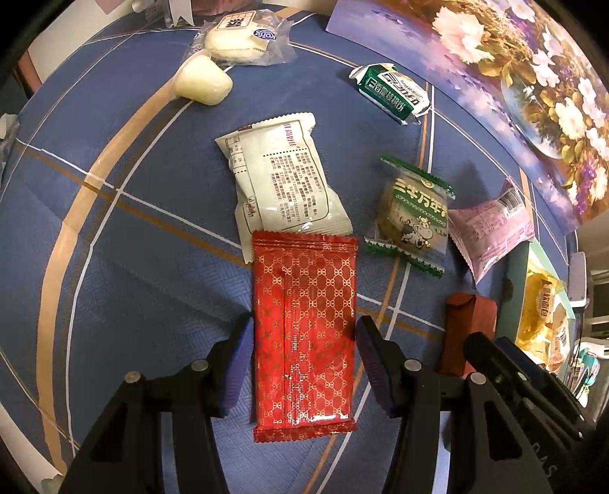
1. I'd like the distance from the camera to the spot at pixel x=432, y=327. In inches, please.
about 5.7 in
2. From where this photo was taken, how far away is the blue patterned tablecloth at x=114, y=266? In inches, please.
about 4.3 in
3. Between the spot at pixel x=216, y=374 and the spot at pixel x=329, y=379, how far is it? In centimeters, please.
about 6.7 cm
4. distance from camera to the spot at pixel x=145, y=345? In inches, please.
about 4.2 in
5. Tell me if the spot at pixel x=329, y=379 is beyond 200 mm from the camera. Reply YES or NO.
NO
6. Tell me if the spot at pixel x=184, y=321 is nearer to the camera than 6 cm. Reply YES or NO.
NO
